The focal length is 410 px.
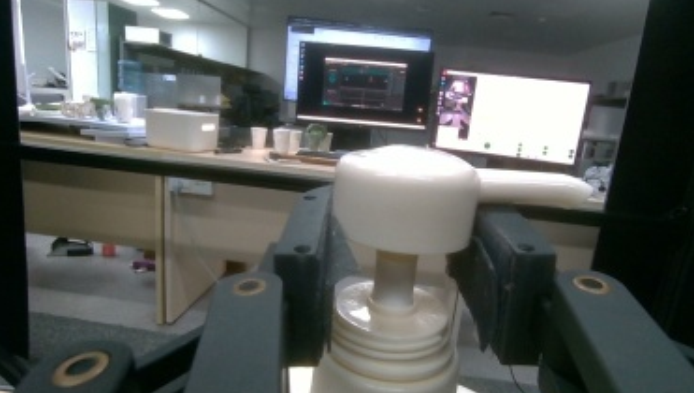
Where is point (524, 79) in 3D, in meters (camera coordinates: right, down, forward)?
(0.720, -0.473, 1.610)

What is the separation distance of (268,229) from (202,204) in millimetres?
286

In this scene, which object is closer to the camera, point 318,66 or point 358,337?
point 358,337

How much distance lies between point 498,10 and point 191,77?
3112mm

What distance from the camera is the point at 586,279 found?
0.07 meters

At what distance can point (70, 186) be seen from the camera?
67.98 inches

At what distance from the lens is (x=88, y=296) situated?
193.2cm

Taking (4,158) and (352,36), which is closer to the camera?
(4,158)

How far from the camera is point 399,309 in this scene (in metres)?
0.09

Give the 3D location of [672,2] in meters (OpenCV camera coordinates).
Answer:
(0.762, -0.454, 0.913)

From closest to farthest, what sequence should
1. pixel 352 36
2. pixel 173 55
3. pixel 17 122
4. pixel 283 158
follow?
pixel 17 122 → pixel 283 158 → pixel 352 36 → pixel 173 55

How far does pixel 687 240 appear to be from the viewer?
3.159ft

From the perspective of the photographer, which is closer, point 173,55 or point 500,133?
point 500,133

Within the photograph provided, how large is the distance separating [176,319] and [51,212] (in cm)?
69.9

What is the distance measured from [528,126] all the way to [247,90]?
2.75m

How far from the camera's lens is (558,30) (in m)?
3.39

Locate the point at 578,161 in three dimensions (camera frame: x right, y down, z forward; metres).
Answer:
(0.957, -0.143, 1.636)

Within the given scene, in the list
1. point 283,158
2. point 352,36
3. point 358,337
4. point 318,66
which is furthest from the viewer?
point 352,36

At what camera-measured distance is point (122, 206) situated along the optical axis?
1714 millimetres

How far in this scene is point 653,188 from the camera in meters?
1.00

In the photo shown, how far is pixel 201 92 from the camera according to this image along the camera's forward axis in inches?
169.37

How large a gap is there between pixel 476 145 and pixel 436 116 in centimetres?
20.5

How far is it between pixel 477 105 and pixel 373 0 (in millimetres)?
2433
